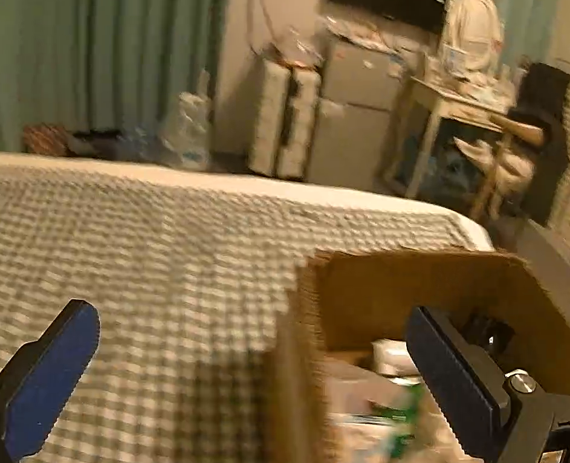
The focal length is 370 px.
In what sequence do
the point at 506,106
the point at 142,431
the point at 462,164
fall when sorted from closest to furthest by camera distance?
the point at 142,431
the point at 462,164
the point at 506,106

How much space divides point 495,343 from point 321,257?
0.227 metres

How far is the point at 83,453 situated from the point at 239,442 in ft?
0.482

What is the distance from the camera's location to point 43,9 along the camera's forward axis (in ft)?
4.308

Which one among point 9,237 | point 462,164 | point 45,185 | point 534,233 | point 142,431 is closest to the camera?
point 142,431

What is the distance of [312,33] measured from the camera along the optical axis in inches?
74.63

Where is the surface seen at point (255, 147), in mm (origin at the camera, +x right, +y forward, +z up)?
(-146, 1861, 429)

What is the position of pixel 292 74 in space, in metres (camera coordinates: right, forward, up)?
(0.047, 1.661, 0.745)

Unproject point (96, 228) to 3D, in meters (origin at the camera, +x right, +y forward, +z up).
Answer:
(-0.278, 0.501, 0.000)

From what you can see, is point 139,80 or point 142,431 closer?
point 142,431

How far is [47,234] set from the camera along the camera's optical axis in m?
0.469

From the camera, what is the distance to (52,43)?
60.12 inches

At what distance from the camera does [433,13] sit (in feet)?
5.931

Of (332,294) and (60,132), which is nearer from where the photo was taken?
(332,294)

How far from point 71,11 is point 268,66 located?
48.43 inches

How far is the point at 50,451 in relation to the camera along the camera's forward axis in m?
0.249

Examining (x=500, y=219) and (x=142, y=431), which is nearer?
(x=142, y=431)

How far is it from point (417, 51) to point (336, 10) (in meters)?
0.554

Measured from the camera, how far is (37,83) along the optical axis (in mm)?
1491

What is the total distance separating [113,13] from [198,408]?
222.2cm

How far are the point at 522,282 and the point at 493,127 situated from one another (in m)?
1.713

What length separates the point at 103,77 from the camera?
192.8 centimetres

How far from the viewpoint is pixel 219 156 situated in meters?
2.161
